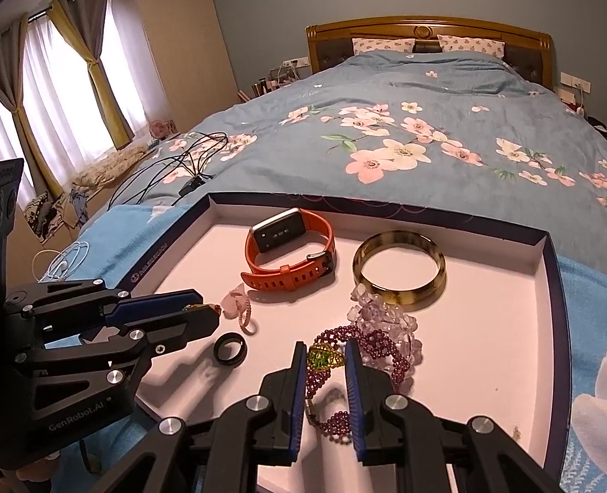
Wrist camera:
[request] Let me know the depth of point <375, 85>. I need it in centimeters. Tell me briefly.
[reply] Relative to the camera, point <375, 85> sits at a depth of 89.3 centimeters.
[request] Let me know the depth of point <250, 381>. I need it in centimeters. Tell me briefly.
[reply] Relative to the camera, point <250, 381> sits at a depth of 14.6 centimeters.
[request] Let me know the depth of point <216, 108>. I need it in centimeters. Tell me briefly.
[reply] Relative to the camera, point <216, 108> sits at a depth of 246.5 centimeters.
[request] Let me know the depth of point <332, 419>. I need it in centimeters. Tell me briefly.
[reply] Relative to the camera, point <332, 419> sits at a depth of 11.9 centimeters.
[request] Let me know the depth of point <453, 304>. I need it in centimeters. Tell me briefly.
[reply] Relative to the camera, point <453, 304> sits at a depth of 15.1 centimeters.
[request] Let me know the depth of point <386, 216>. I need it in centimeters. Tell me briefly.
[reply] Relative to the camera, point <386, 216> sits at a depth of 19.6 centimeters.
